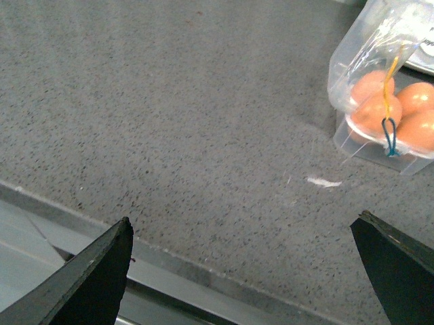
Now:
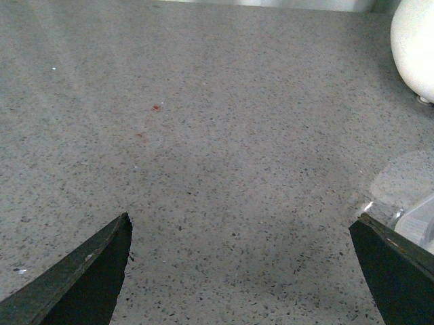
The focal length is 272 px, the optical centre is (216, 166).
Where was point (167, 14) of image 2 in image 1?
out of view
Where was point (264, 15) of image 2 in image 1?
out of view
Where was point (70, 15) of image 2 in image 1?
out of view
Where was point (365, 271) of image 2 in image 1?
on the gripper
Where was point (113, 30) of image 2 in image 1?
out of view
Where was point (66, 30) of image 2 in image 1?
out of view
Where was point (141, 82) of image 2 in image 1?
out of view
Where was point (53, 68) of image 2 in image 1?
out of view
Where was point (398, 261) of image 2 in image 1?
on the gripper
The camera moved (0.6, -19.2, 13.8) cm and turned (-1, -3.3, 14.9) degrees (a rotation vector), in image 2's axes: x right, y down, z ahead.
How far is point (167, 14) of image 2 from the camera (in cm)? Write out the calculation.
In image 1: out of view, so can't triangulate
Depth by eye ≈ 47.5 cm
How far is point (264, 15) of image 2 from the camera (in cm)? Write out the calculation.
In image 1: out of view, so can't triangulate
Depth by eye ≈ 46.1 cm
